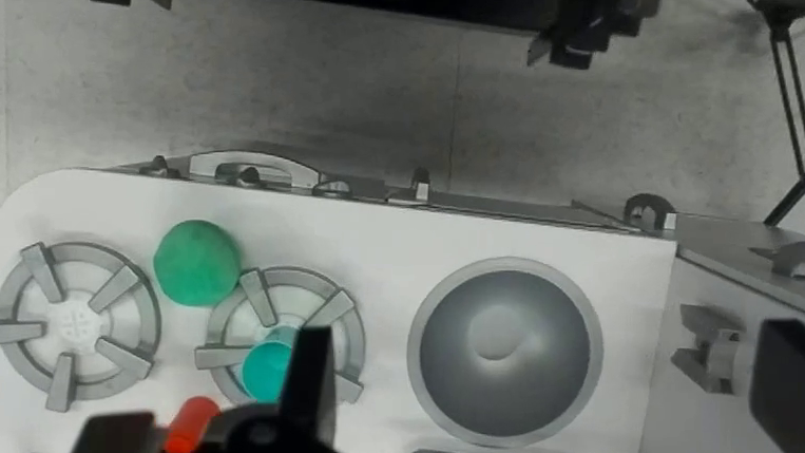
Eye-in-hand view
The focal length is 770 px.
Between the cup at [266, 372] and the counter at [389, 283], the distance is 13cm.
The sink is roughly 16cm across.
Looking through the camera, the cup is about 58cm away.
